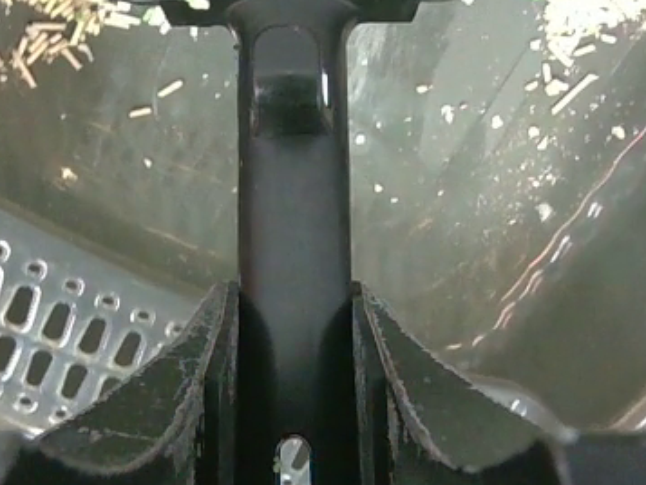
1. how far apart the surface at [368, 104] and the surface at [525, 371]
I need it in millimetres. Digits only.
112
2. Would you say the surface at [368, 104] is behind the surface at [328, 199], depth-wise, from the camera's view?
Yes.
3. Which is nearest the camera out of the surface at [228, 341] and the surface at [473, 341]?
surface at [228, 341]
